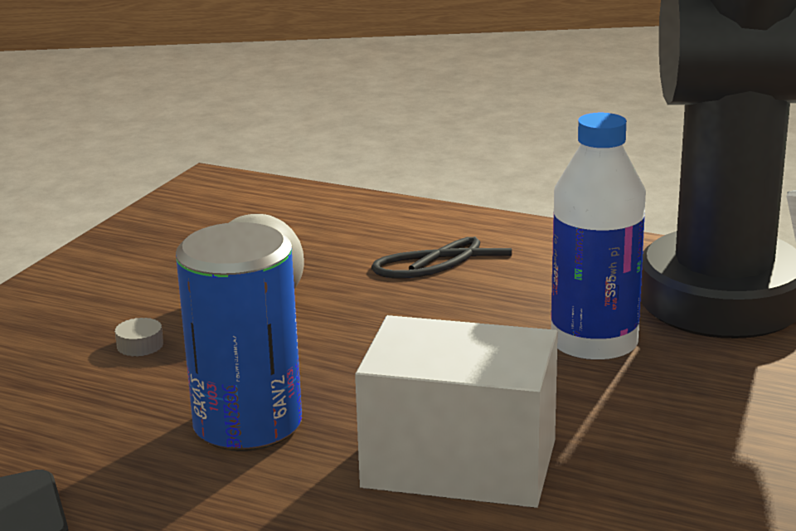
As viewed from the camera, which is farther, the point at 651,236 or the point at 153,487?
the point at 651,236

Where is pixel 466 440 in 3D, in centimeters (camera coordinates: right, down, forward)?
(3.7, 9.5, 77.0)

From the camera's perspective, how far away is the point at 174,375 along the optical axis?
3.030ft

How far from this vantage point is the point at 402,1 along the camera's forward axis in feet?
13.25

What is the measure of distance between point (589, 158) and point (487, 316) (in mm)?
155

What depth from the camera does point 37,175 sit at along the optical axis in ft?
10.30

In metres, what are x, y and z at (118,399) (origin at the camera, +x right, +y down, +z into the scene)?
(-0.177, 0.085, 0.897)

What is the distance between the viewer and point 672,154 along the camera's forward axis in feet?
10.36

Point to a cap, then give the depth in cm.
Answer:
[138,337], 94.5 cm

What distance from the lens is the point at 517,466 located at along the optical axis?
0.77 meters

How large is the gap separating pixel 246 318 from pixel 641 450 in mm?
242

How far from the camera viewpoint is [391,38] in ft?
13.32

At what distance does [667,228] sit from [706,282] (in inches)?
73.68

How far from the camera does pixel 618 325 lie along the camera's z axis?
0.92m

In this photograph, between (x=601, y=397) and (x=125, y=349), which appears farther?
(x=125, y=349)

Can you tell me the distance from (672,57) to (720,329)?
18.4 cm

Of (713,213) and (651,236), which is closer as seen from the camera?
(713,213)

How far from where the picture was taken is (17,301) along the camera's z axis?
1029 millimetres
